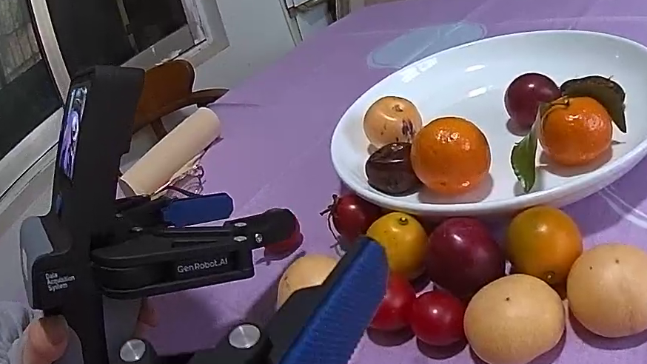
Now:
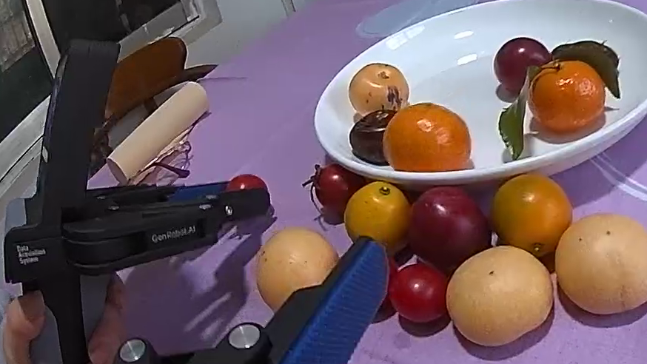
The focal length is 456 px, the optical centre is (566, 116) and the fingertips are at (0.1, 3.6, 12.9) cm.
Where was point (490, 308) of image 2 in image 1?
[505, 332]
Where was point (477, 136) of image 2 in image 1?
[490, 169]
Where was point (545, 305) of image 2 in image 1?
[557, 329]
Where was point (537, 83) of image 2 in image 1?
[547, 118]
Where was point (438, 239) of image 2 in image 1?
[455, 267]
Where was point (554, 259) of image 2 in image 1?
[565, 286]
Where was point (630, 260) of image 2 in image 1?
[637, 286]
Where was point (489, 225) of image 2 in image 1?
[503, 254]
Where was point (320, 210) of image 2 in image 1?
[337, 238]
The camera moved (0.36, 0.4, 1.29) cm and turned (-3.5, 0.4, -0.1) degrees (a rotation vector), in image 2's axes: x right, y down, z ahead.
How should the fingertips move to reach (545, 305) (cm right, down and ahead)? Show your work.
Match in image 1: (557, 329)
Lens distortion: too large to triangulate
Depth ≈ 16.9 cm
Right of the camera ≈ -0.8 cm
Down from the camera ≈ 7.4 cm
Offset = (right, down, depth) − fingertips = (-0.8, 7.4, 16.9) − (0.1, 3.6, 12.9) = (-0.9, 3.8, 4.0) cm
Between the fingers? no
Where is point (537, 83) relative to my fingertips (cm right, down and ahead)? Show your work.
Match in image 1: (547, 118)
Lens distortion: small
Corrected for the turn = (547, 118) rotated by (3.5, -0.4, 0.1) degrees = (544, 90)
Shift in x = 544 − 537 = 7 px, too small to triangulate
Depth ≈ 26.1 cm
Right of the camera = (x − centre x) × depth / focal length = (537 − 566) × 26.1 / 456 = -1.7 cm
Down from the camera = (y − centre y) × depth / focal length = (83 − 116) × 26.1 / 456 = -1.9 cm
Offset = (right, down, depth) − fingertips = (-1.7, -1.9, 26.1) − (0.1, 3.6, 12.9) = (-1.8, -5.5, 13.2) cm
Between the fingers? no
